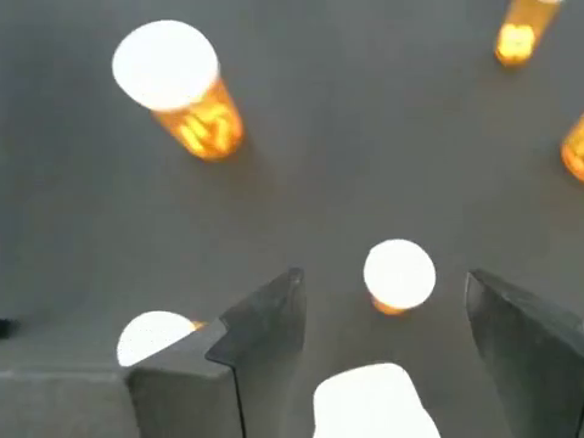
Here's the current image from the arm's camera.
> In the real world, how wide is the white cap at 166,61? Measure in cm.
Approx. 4.7 cm.
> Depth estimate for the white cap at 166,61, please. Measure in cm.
Approx. 18.8 cm.
